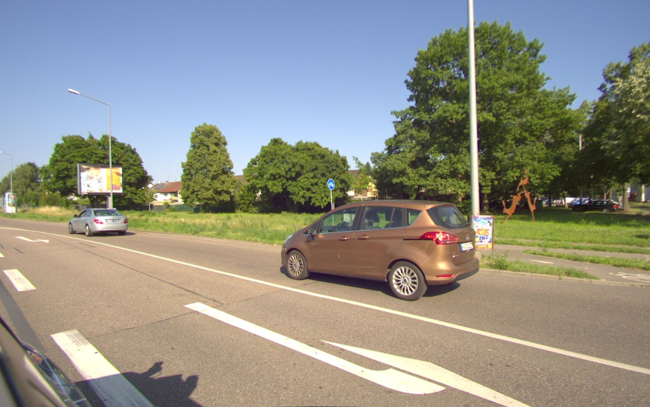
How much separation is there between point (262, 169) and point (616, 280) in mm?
40351

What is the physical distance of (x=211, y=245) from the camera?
43.8 ft

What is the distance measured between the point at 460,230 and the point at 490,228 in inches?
15.2

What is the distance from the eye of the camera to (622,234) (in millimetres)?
14290

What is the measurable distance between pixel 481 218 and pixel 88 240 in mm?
16676

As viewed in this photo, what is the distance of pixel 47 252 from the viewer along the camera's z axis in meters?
11.3

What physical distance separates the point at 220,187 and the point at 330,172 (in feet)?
68.0

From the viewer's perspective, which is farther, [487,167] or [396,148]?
[396,148]

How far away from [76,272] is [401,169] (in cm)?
3263

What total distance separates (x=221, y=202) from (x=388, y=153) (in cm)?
3012

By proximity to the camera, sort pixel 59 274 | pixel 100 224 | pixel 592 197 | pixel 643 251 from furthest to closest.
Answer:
pixel 592 197, pixel 100 224, pixel 643 251, pixel 59 274

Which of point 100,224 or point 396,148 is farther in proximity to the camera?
point 396,148

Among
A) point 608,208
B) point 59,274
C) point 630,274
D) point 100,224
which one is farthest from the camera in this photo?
point 608,208

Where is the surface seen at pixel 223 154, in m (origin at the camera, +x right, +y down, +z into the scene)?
(-16.52, -7.94, 57.85)

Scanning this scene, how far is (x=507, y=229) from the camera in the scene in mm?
4414

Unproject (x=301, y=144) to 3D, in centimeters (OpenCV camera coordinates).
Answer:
(-254, -764, 4645)

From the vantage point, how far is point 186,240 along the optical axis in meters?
15.4

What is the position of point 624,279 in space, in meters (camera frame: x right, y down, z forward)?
(5.84, 1.45, 6.48)

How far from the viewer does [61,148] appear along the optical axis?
61852mm

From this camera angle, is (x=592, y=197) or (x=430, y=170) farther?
(x=592, y=197)

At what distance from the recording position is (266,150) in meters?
45.7

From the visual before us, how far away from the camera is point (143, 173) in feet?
224

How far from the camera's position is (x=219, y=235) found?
15708 millimetres
